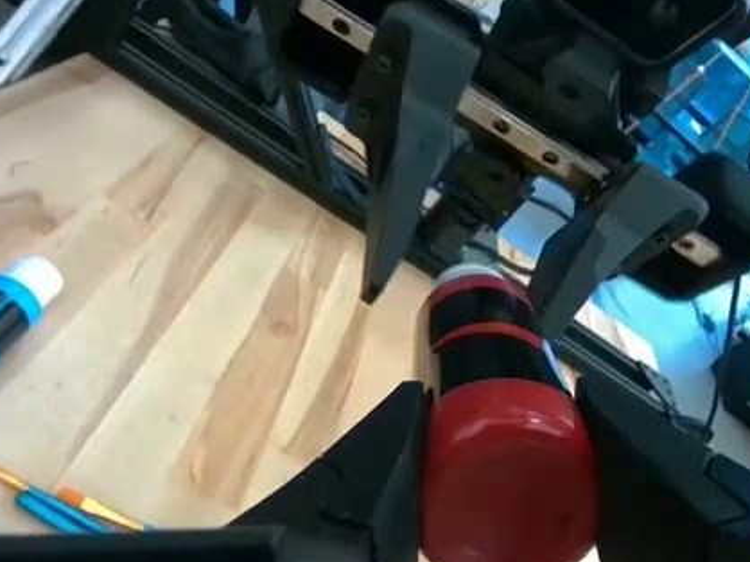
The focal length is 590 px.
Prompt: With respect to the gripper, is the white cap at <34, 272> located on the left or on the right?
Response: Left, that's it.

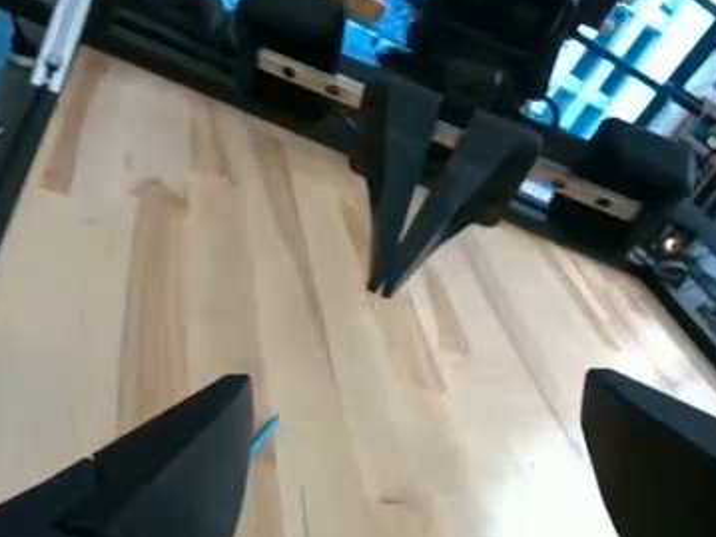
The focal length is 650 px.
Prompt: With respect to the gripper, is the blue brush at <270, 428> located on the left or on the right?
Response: Left, that's it.

